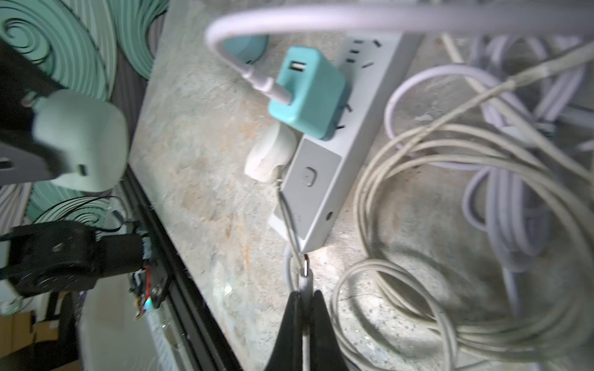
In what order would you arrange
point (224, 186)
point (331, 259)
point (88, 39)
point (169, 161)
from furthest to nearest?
1. point (88, 39)
2. point (169, 161)
3. point (224, 186)
4. point (331, 259)

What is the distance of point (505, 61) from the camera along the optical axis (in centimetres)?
12.3

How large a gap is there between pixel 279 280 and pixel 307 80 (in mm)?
169

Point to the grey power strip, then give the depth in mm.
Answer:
(321,180), 154 mm

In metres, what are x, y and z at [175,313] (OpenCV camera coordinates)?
(-0.189, 0.182, 0.311)

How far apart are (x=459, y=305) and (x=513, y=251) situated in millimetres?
44

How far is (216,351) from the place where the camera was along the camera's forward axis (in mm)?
249

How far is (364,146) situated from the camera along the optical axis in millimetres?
157

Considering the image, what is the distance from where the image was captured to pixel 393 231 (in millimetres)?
151

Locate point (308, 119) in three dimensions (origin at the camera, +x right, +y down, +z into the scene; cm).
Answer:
(0.4, -3.6, 12.5)

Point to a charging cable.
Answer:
(305,272)

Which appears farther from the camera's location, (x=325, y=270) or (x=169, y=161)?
(x=169, y=161)

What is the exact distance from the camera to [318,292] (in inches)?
3.60

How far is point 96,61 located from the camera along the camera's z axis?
450mm

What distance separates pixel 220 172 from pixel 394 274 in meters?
0.232

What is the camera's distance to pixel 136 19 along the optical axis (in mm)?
462

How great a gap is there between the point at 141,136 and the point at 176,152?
187mm

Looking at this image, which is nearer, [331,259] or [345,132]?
[345,132]

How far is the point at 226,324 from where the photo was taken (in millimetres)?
243
